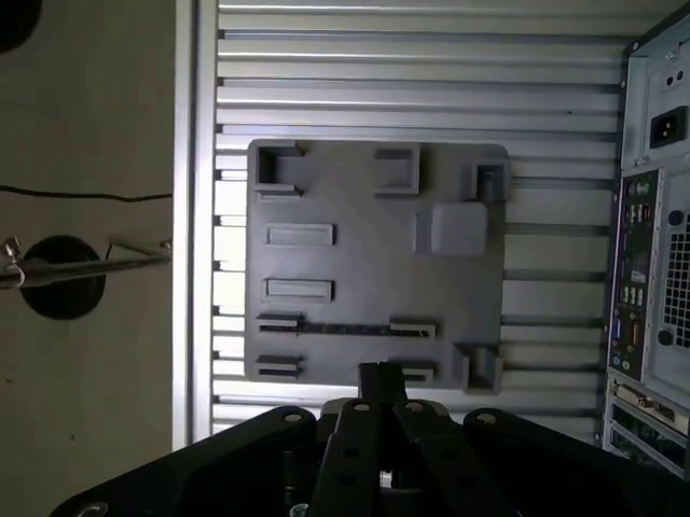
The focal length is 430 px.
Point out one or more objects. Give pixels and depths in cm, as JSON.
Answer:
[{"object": "grey tray", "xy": [355, 260], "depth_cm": 35.8}]

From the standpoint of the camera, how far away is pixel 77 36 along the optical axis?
112.6 cm

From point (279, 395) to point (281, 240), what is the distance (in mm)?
138

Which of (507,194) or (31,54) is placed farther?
(31,54)

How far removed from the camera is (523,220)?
35.8 centimetres

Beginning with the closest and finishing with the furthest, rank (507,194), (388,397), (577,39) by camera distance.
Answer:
(388,397)
(507,194)
(577,39)

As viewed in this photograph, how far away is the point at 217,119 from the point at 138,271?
91.3 centimetres

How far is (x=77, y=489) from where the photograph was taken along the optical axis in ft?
3.941

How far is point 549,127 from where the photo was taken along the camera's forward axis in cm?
35.3

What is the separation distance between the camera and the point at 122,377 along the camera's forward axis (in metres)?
1.167

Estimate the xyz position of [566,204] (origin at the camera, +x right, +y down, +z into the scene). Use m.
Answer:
(0.186, -0.050, 0.356)

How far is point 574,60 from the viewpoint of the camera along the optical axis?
0.349 meters

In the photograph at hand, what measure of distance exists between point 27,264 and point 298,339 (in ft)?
1.095

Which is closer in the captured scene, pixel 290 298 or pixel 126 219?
pixel 290 298

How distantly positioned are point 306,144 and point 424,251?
132 mm

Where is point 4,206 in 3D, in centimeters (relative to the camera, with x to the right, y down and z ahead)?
(-94.7, -15.8, 117.0)

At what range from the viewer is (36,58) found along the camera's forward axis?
1.137 m

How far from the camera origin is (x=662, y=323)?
289mm
